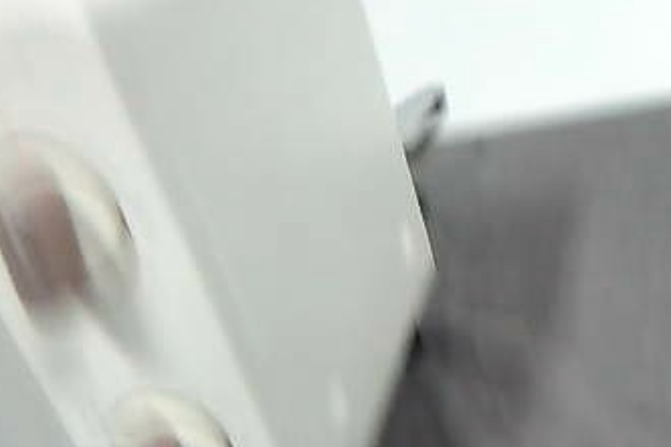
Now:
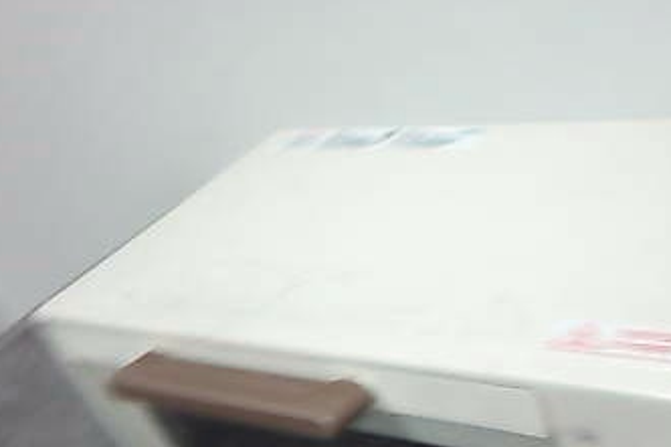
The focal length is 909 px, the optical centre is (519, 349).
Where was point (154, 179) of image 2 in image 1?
out of view
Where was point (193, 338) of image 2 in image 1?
out of view
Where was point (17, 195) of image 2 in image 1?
out of view
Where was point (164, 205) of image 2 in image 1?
out of view
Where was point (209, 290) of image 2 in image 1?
out of view
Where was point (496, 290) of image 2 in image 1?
out of view
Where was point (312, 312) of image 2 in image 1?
out of view
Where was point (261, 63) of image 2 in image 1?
out of view
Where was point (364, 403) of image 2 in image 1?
out of view
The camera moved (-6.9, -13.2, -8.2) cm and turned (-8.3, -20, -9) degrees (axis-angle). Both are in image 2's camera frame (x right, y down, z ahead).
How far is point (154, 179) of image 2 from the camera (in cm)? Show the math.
Same point in image 1: out of view, so can't triangulate
Depth ~ 110.8 cm
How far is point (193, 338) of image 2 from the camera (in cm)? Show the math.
Same point in image 1: out of view, so can't triangulate
Depth ~ 41.2 cm
